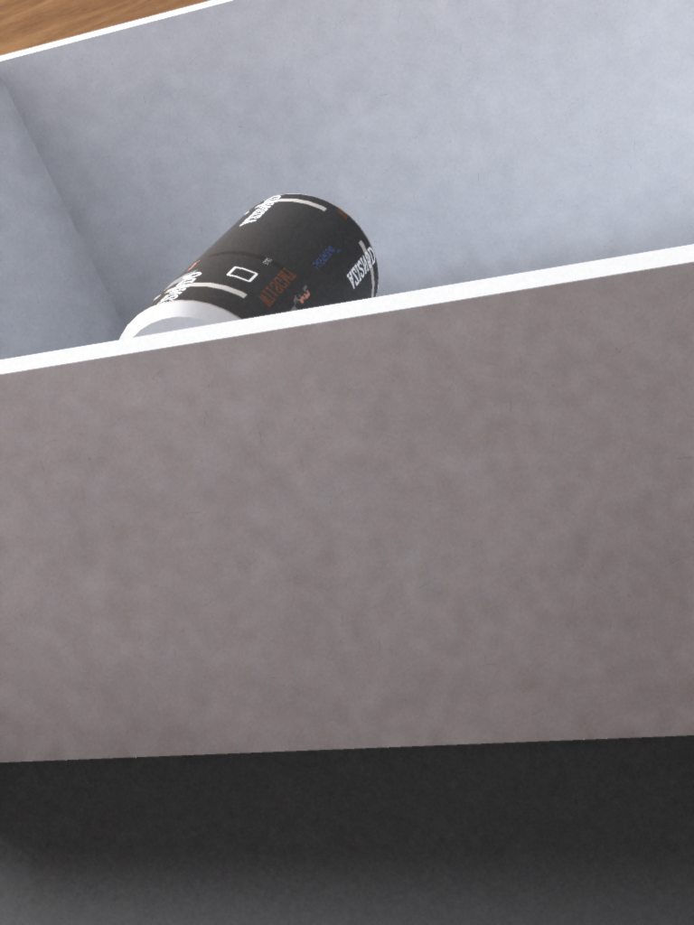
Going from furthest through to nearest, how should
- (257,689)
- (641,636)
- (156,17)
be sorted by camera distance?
(156,17) > (257,689) > (641,636)

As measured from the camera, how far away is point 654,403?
1.172ft

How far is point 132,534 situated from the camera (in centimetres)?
43.2

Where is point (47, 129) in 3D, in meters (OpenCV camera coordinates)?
(-0.149, -0.166, 0.689)

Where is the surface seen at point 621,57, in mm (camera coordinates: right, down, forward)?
(119, -176, 601)

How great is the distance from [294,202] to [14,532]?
188 mm

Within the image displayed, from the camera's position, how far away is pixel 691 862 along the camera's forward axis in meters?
0.400

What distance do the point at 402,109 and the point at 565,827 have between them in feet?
1.157

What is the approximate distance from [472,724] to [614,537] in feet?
0.322

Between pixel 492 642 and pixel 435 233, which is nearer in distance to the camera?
pixel 492 642

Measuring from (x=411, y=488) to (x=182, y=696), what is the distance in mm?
135

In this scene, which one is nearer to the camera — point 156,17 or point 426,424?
point 426,424

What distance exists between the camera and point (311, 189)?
677 millimetres

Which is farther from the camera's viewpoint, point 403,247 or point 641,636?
point 403,247

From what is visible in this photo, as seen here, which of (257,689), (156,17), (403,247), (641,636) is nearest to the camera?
(641,636)

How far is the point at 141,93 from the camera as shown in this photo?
66.4 centimetres

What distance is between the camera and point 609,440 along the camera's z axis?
368mm

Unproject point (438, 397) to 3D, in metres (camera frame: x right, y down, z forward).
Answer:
(0.025, -0.018, 0.371)

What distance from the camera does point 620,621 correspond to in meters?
0.410

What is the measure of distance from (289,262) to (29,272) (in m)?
0.217

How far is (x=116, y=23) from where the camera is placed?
9.493 ft

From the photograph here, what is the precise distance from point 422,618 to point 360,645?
0.026m

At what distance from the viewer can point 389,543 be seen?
1.346ft
